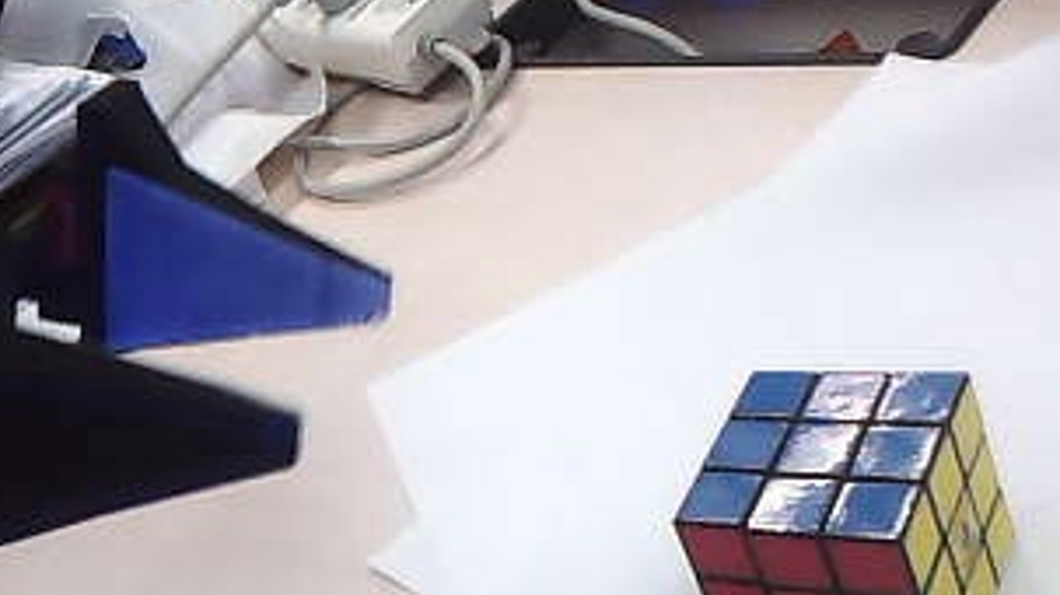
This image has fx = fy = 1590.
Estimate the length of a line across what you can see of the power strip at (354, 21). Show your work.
Real size ≈ 10.9 cm
Edge pixels: (279, 13), (488, 36)
Apparent size = √((488 − 279)² + (36 − 13)²) = 210 px
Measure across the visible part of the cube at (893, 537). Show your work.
Real size ≈ 8.7 cm
Edge pixels: (680, 537), (1012, 537)
Apparent size = 1012 − 680 = 332 px
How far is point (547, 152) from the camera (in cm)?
68.3
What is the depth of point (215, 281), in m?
0.356
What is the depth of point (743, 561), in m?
0.380
